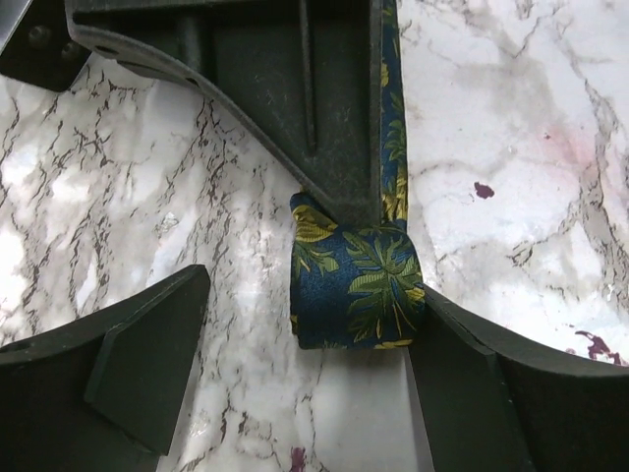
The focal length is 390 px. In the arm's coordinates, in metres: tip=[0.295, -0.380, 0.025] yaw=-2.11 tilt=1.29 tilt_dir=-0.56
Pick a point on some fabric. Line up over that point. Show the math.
Fabric: at (357, 287)
Going straight down, the gripper lands at: (300, 289)
Error right in the picture ≈ 0.017 m
Error up in the picture ≈ -0.009 m
Picture right, in the arm's axes = (cos(yaw), sin(yaw)) = (cos(-2.11), sin(-2.11)) = (-0.513, -0.858)
Picture up, in the arm's axes = (-sin(yaw), cos(yaw)) = (0.858, -0.513)
Move = error right × picture right + error up × picture up = 0.017 × (-0.513, -0.858) + (-0.009) × (0.858, -0.513) = (-0.016, -0.010) m
New position = tip + move = (0.295, -0.380) + (-0.016, -0.010) = (0.279, -0.390) m
Distance to move = √((-0.016)² + (-0.010)²) = 0.019 m
Lined up to begin with (within 0.02 m)? 0.019 < 0.02, so yes
